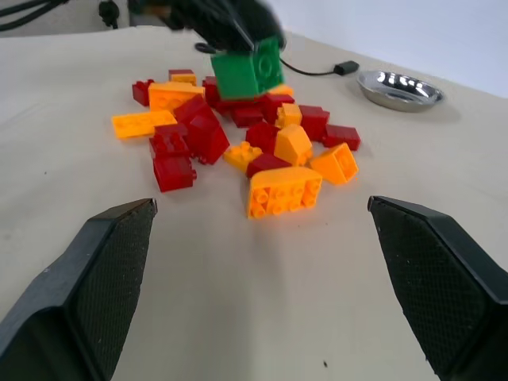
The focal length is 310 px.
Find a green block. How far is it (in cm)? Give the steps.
Pixel: (248, 71)
Endpoints: (244, 54), (257, 96)
Span in the image = √((257 − 244)² + (96 − 54)²) = 44 px
Physical span ≈ 3.1 cm
Distance from the camera = focal length × physical span ÷ span in the image = 310 × 3.1 ÷ 44 = 21.8 cm
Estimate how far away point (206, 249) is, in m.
0.224
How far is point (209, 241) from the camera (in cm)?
23.0
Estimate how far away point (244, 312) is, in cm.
18.8
